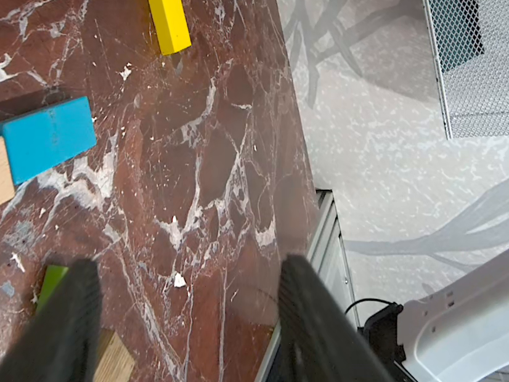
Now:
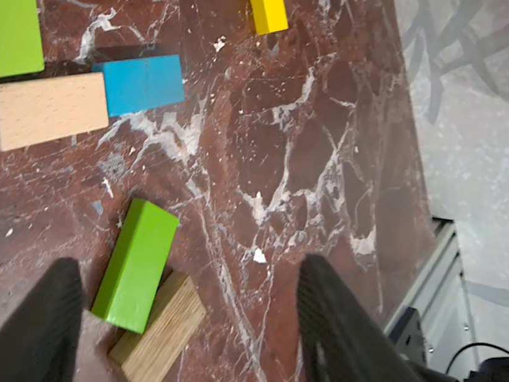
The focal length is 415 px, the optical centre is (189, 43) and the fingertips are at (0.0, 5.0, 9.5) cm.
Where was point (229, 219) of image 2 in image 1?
[148, 253]
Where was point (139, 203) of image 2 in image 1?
[55, 268]
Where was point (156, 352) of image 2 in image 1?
out of view
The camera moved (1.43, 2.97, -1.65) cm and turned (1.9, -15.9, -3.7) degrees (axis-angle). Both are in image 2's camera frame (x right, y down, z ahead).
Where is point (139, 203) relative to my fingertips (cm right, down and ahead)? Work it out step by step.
Match in image 1: (55, 268)
Lens distortion: small
Corrected for the turn = (55, 268) rotated by (-1.9, 15.9, 3.7) degrees = (159, 268)
Disparity in y = 268 - 203 = 65 px
Pixels from centre = 268 - 43 = 225 px
Depth = (focal length * move down - pixels from centre * move ahead) / disparity = (415 * 2.97 - 225 * (-1.65)) / 65 = (1232.55 - (-371.25)) / 65 = 1603.8 / 65 = 24.7 cm
Right of the camera ≈ -3.0 cm
Down from the camera ≈ 8.9 cm
Offset = (right, down, depth) - fingertips = (-3.0, 8.9, 24.7) - (0.0, 5.0, 9.5) = (-3.0, 3.9, 15.2) cm
If I closed now, would that point be between the fingertips? no
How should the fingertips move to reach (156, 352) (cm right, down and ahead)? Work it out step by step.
Match in image 1: out of view, so can't triangulate
Depth ≈ 23.8 cm
Right of the camera ≈ -1.9 cm
Down from the camera ≈ 16.6 cm
Offset = (right, down, depth) - fingertips = (-1.9, 16.6, 23.8) - (0.0, 5.0, 9.5) = (-1.9, 11.6, 14.3) cm
If I closed now, would that point be between the fingertips? no
